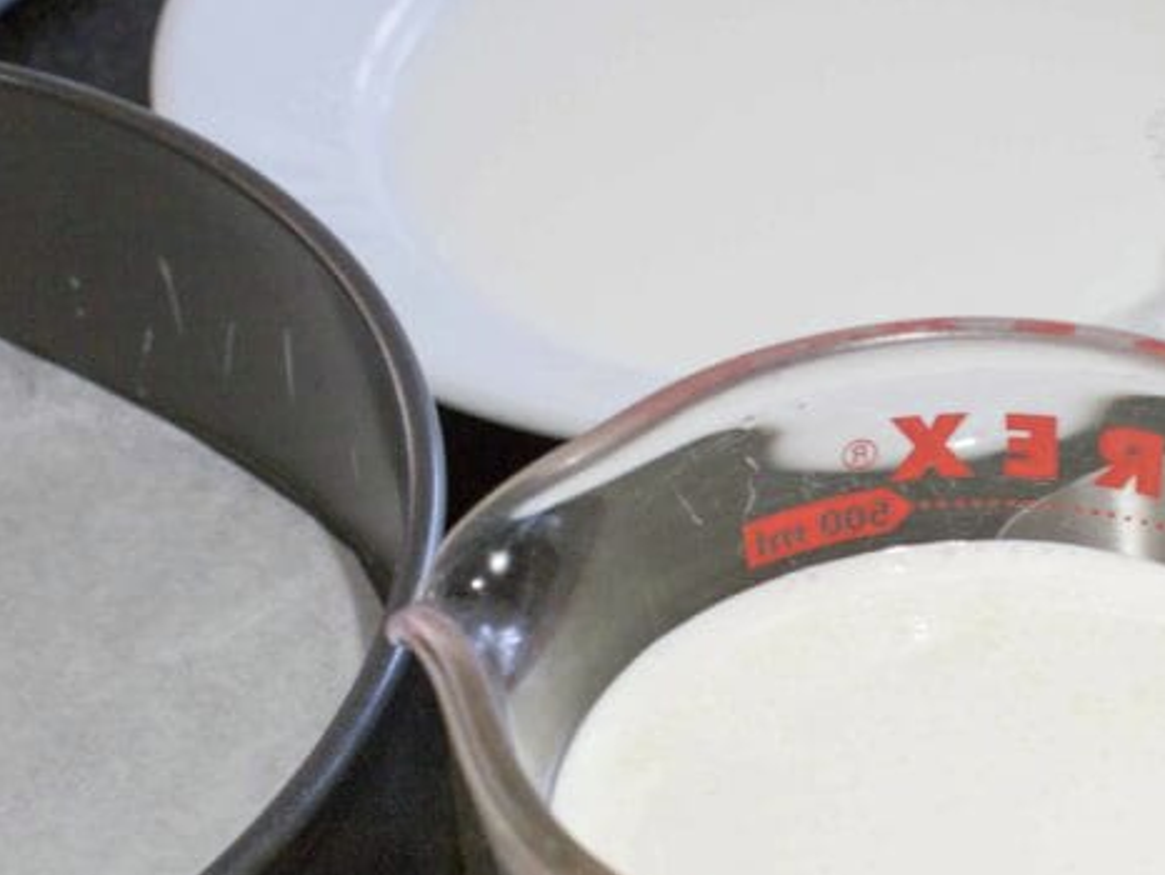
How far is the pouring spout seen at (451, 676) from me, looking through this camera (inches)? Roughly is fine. That's 21 in.
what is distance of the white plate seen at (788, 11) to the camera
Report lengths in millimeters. It's about 824 mm away.
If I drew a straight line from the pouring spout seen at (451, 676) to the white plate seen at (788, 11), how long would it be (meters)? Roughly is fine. ~0.32 m
